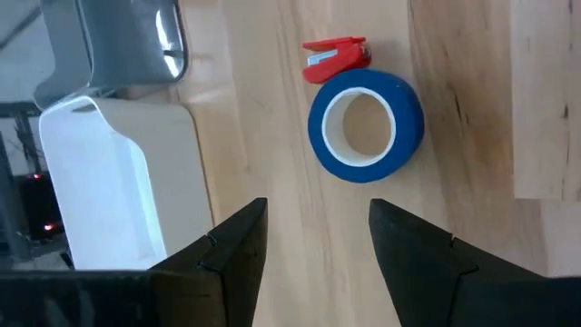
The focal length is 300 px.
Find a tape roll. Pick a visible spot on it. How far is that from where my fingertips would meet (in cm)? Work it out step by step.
Where the fingertips would meet: pixel (319, 217), depth ≈ 11.0 cm
Tape roll: pixel (359, 168), depth ≈ 16.3 cm
Ahead = object depth - fingertip depth = 16.3 - 11.0 = 5.3 cm
Right of the fingertips ≈ 2.7 cm
Down from the fingertips ≈ -1.8 cm
Total distance = √(ahead² + right² + down²) = √(5.3² + 2.7² + (-1.8)²) = 6.2 cm
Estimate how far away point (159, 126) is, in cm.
24.2
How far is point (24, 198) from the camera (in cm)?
206.8
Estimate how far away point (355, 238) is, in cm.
20.4
